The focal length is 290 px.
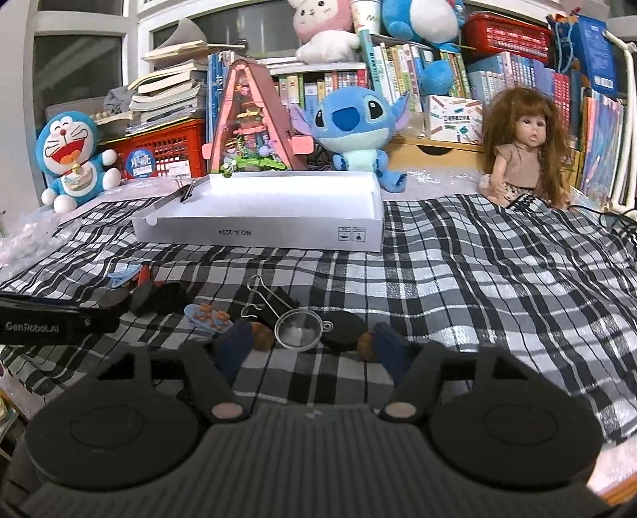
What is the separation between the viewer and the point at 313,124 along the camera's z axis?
1.636 ft

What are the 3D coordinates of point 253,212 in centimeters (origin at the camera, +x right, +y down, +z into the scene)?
(-8.4, -5.7, 40.2)

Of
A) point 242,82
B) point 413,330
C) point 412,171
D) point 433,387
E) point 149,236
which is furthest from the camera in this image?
point 412,171

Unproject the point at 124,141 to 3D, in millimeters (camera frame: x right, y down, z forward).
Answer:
(-476, -281, 594)

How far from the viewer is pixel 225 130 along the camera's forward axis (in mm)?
495

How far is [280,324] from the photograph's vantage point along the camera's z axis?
19.8 centimetres

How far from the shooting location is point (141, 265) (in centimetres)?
26.4

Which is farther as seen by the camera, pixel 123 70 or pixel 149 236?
pixel 123 70

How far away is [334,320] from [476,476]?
0.17 m

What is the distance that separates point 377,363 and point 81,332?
0.19 meters

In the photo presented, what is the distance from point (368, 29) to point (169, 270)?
630 mm

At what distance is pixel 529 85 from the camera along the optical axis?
1.494 ft

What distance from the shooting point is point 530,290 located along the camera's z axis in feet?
0.71

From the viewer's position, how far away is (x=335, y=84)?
0.55m

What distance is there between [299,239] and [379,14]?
0.60 meters

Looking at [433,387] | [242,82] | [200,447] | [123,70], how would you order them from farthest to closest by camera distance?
[123,70] → [242,82] → [433,387] → [200,447]

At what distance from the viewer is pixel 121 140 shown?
1.937 ft

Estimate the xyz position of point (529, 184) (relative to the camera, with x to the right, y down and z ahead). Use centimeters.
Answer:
(39.6, -12.7, 43.2)

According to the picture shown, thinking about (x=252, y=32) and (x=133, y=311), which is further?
(x=252, y=32)

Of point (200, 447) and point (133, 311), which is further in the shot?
point (133, 311)

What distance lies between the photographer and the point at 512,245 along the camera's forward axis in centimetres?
29.9

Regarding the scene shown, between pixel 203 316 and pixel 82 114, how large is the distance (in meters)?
0.67

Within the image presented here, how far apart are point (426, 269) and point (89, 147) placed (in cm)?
74.3
